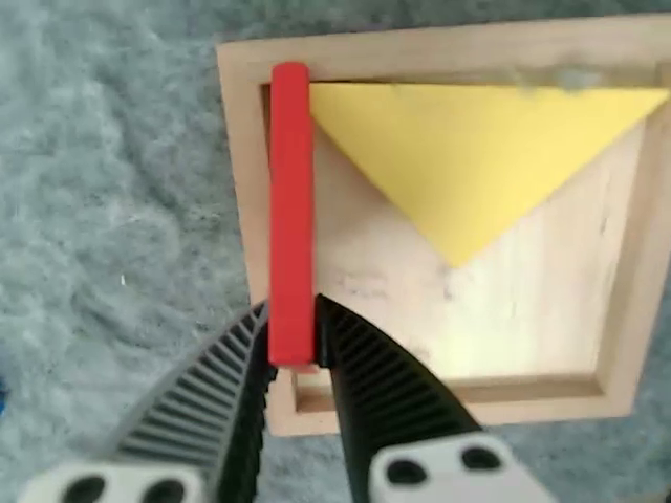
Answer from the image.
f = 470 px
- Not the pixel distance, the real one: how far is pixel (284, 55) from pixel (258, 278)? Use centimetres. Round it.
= 6
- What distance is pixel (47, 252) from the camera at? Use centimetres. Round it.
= 14
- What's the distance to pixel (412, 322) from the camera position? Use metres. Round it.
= 0.16
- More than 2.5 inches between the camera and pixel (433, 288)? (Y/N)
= Y
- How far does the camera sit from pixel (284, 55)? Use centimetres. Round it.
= 12
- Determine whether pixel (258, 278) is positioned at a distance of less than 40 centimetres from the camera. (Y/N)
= Y
